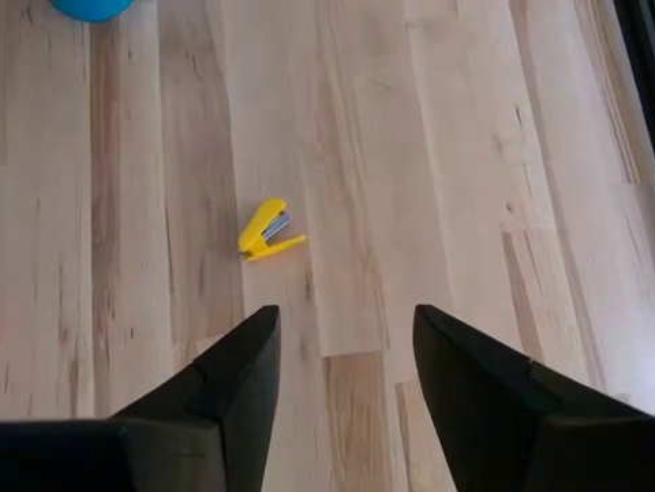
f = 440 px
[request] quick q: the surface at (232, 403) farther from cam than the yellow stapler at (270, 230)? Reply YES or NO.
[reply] NO
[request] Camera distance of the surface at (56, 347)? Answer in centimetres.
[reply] 24.6
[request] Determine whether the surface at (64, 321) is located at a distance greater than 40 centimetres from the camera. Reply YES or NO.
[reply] NO
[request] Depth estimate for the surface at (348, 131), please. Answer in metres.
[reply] 0.306
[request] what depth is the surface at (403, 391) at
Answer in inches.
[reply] 10.9
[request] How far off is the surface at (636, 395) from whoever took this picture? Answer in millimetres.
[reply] 304
